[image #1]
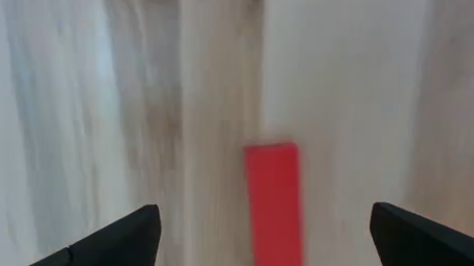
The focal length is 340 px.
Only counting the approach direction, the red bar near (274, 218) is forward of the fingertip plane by 2.8 in.
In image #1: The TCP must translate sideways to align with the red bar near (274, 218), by 0.5 in to the right.
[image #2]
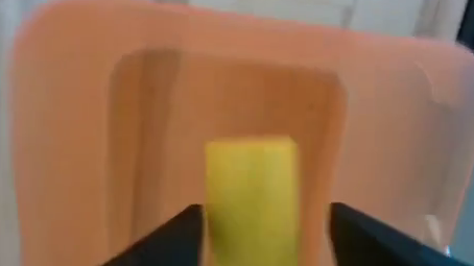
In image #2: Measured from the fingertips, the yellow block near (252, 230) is 0.6 in away.
